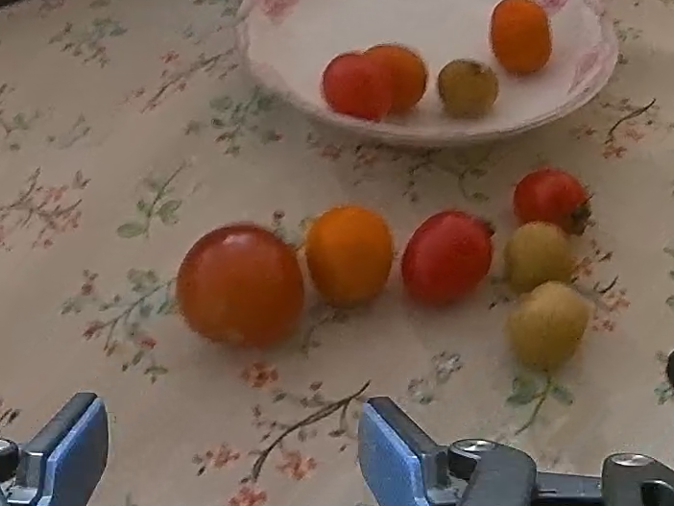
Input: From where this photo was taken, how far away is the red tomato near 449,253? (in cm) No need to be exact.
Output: 24 centimeters
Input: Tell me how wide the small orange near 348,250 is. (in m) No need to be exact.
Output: 0.03 meters
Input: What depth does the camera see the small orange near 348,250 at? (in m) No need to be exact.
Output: 0.24 meters
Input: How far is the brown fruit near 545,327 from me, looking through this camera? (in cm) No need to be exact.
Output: 22 centimeters
